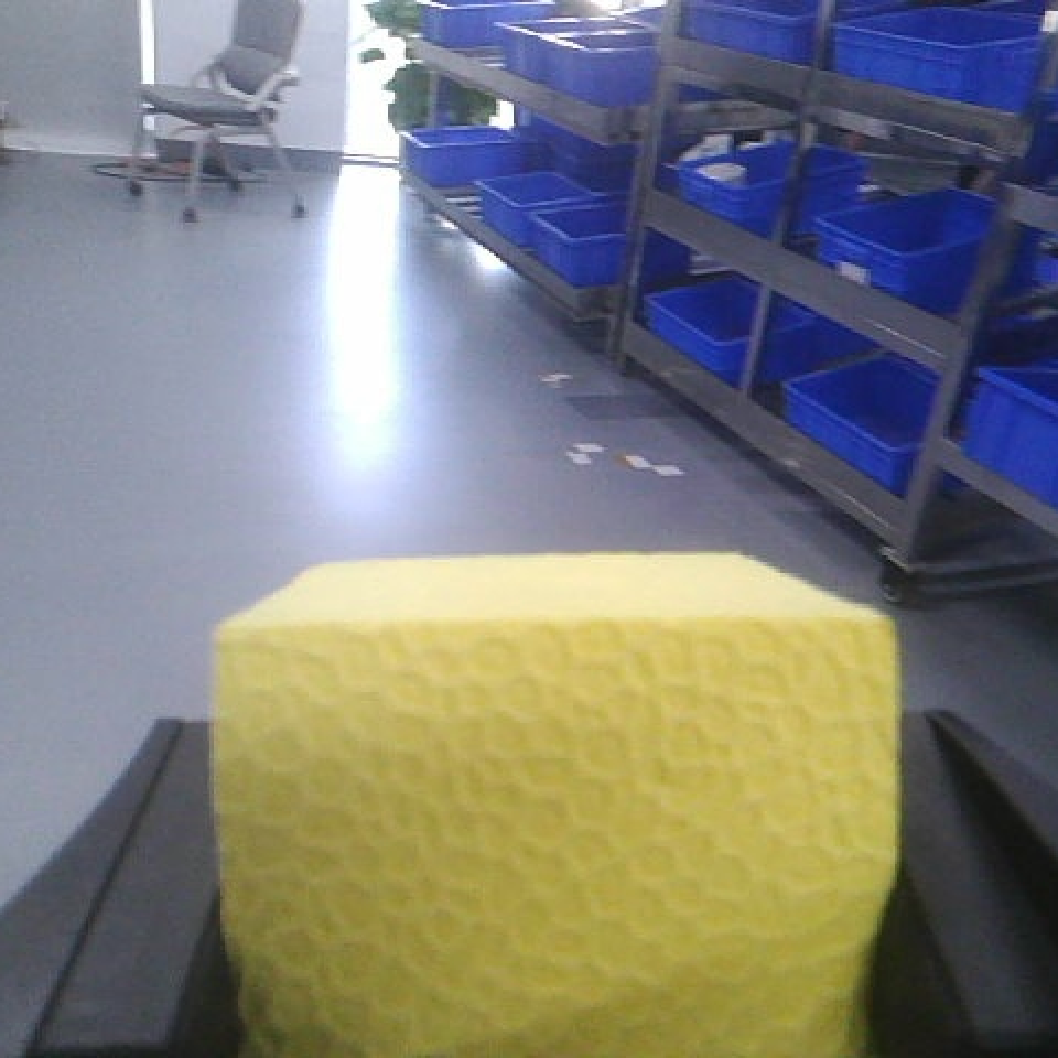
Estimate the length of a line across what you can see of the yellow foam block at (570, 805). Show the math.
Real span ≈ 5.2 cm
Edges: (214, 805), (898, 805)
Span in pixels = 898 - 214 = 684 px
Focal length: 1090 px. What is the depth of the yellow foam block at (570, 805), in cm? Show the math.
Depth = focal length · real span / span in pixels = 1090 · 5.2 / 684 = 8.3 cm
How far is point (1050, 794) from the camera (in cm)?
9.7
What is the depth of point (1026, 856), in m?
0.088
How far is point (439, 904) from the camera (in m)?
0.080
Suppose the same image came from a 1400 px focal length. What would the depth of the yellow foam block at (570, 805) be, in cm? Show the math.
Depth = focal length · real span / span in pixels = 1400 · 5.2 / 684 = 10.6 cm
